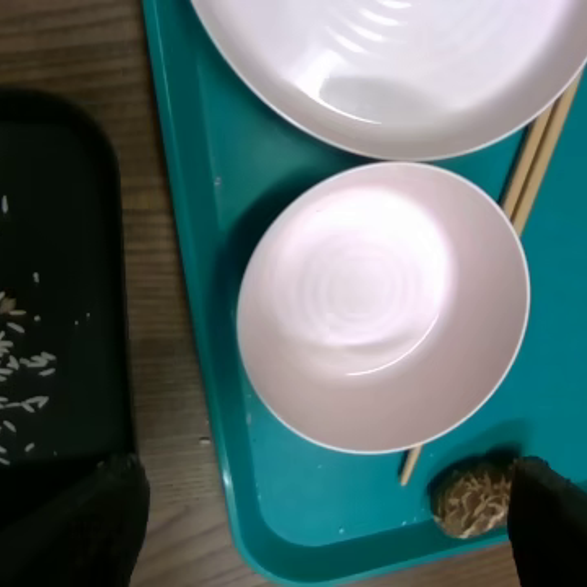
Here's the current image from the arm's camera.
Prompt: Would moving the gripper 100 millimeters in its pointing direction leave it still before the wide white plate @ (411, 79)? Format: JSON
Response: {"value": true}

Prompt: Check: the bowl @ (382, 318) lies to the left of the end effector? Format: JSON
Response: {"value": false}

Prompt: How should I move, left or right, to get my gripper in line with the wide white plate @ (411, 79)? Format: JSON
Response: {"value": "right"}

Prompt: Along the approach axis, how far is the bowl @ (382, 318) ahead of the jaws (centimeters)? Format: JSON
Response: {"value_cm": 14.9}

